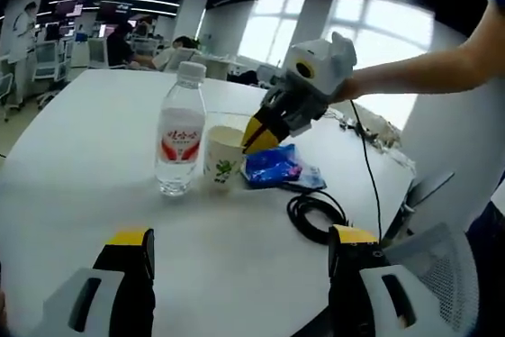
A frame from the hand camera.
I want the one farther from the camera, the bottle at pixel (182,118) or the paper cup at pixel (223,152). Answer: The paper cup
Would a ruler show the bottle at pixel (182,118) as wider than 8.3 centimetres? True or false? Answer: False
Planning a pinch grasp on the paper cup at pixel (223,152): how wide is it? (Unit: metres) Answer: Approximately 0.052 metres
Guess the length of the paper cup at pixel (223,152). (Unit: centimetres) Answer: Approximately 10.0 centimetres
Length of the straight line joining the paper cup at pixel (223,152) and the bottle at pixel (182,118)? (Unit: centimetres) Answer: Approximately 8.0 centimetres
